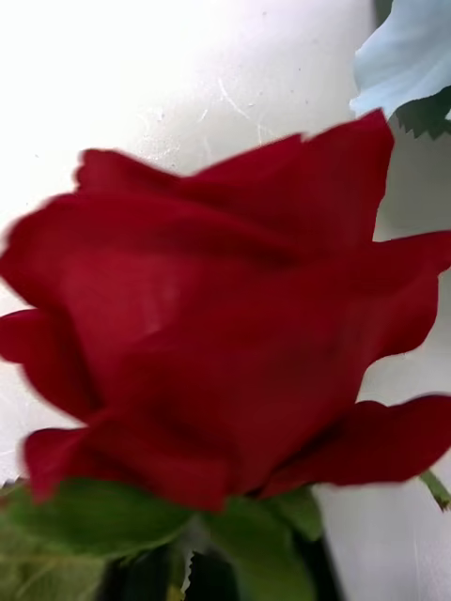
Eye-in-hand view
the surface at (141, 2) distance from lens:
0.12 m
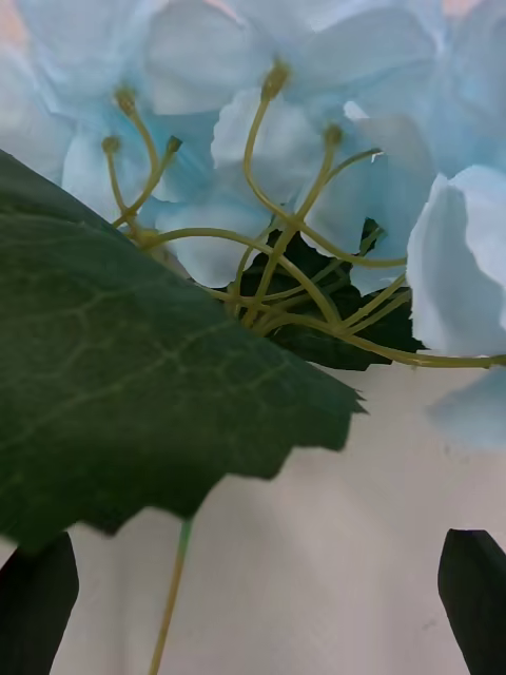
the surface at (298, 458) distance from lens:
0.15 m
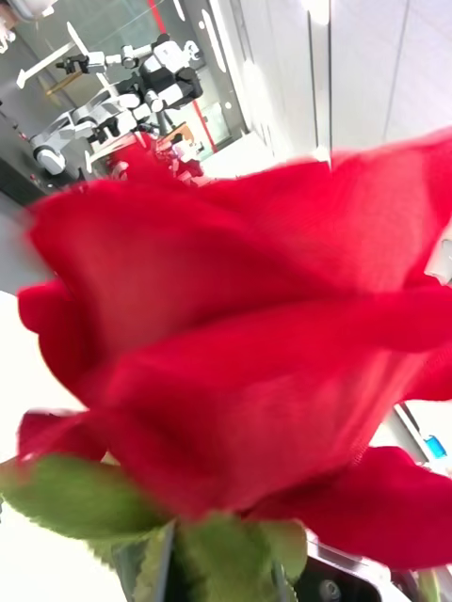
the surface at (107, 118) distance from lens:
2.34 m
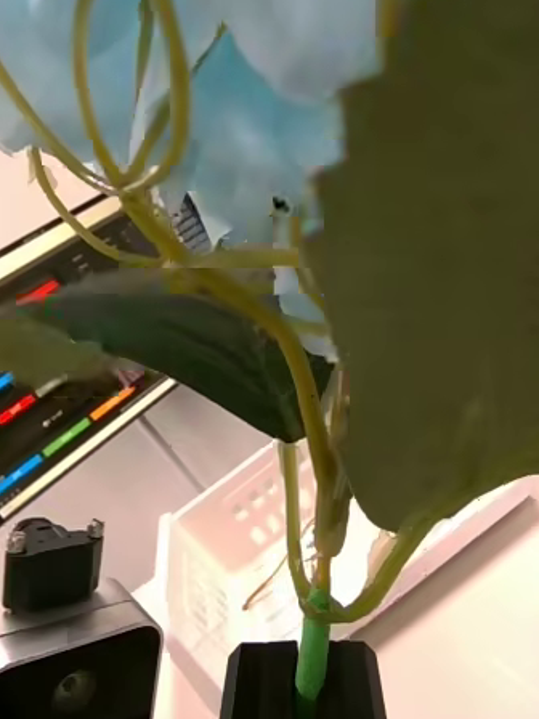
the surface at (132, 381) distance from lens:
1.98 m
